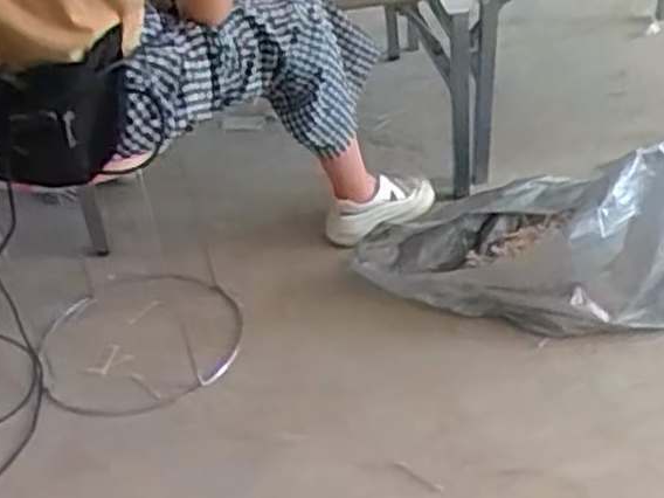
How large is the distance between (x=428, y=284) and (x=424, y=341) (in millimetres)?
113

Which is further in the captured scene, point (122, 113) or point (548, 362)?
point (548, 362)

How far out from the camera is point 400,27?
2.083 m

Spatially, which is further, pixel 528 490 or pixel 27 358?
pixel 27 358

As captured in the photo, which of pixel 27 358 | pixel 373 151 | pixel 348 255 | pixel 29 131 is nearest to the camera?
pixel 29 131

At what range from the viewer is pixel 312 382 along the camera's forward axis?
1.340m

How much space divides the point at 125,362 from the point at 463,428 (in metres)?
0.573

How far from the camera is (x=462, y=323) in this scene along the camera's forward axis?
1.430 meters

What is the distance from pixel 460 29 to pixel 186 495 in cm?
89.8

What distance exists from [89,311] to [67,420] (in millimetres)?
235

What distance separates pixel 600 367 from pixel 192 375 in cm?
65.0

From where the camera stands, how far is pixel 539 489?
1157mm

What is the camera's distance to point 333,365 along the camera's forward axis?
1362 millimetres

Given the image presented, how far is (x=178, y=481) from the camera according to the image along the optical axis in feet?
3.978

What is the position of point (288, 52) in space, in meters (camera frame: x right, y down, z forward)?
(-0.066, -0.296, 1.295)

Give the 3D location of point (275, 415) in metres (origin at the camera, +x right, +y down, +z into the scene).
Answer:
(-0.085, 0.249, 1.289)

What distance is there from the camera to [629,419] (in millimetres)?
1240

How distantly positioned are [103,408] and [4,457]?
0.171 meters

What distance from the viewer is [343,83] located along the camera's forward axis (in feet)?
4.718

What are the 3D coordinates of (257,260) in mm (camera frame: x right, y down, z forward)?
(-139, 21, 1620)

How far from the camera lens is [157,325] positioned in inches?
58.63

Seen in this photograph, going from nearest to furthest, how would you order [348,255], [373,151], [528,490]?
[528,490] → [348,255] → [373,151]

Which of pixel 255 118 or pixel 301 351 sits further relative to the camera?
pixel 255 118
